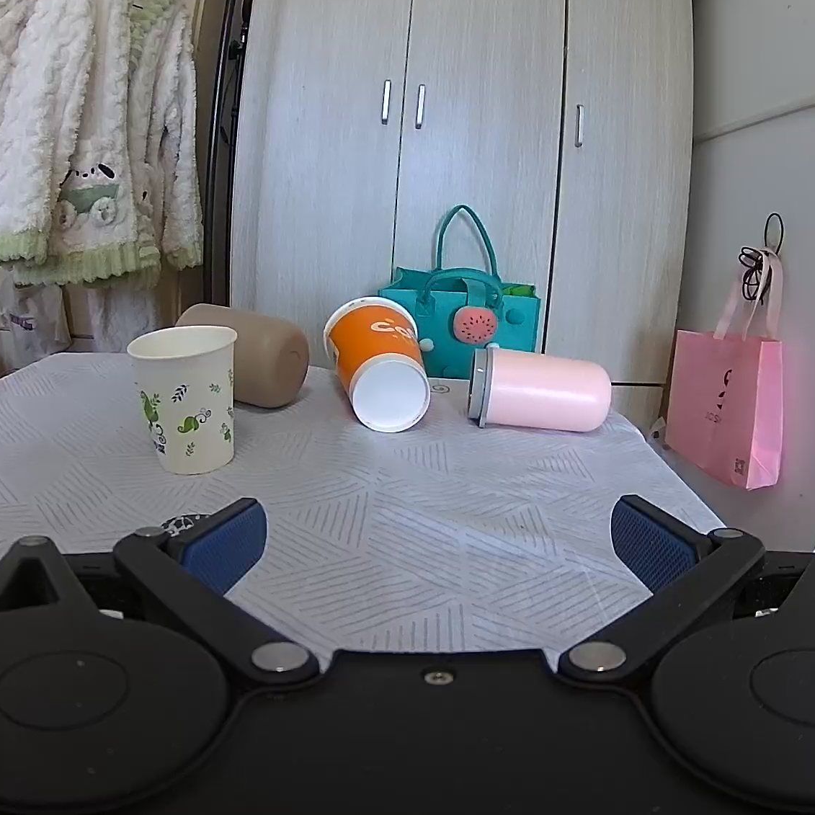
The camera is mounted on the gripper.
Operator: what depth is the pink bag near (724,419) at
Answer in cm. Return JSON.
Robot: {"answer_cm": 89.5}
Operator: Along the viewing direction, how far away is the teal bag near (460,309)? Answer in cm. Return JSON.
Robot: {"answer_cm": 94.2}
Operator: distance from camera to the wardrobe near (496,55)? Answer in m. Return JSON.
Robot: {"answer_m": 1.012}
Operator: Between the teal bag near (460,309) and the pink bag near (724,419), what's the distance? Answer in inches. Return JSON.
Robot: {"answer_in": 21.0}
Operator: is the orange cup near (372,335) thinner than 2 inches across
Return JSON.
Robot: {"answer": false}
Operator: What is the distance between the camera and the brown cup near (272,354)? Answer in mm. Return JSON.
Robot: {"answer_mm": 399}
